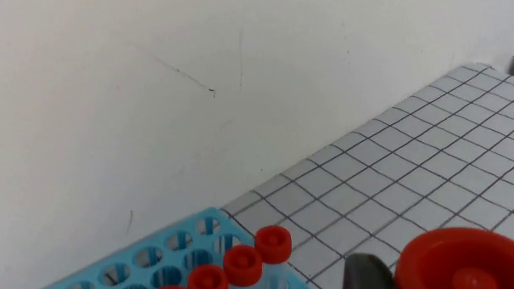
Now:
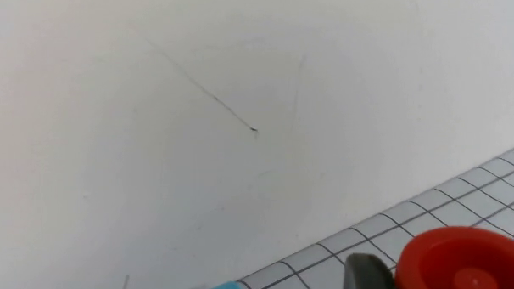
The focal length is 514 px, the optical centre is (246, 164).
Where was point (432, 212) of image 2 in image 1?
[372, 138]
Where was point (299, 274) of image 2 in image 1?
[266, 199]
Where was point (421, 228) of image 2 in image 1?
[362, 151]
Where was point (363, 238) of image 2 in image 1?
[315, 165]
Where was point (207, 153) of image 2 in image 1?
[179, 111]
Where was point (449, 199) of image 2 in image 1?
[386, 126]
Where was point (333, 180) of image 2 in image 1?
[284, 121]
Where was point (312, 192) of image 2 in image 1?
[268, 133]
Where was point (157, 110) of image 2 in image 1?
[137, 83]
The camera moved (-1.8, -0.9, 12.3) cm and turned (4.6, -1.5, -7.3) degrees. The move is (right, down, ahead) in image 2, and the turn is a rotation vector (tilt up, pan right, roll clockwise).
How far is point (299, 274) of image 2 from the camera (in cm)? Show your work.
Match in image 1: (266, 199)
Lens distortion: small
Corrected for the turn = (266, 199) rotated by (-4.6, 1.5, 7.3) degrees = (272, 244)
Shift in y = 244 - 274 = -30 px
Pixels from centre = 244 - 164 = 80 px
Depth = (focal length * move down - pixels from centre * move ahead) / shift = (514 * (-0.9) - 80 * 12.3) / (-30) = (-462.6 - 984) / (-30) = -1446.6 / (-30) = 48.2 cm
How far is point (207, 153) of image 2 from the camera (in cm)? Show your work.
Match in image 1: (179, 111)
Lens distortion: small
Corrected for the turn = (179, 111) rotated by (-4.6, 1.5, 7.3) degrees = (198, 145)
Shift in x = 198 - 207 = -9 px, too small to triangulate
Depth: about 37.8 cm
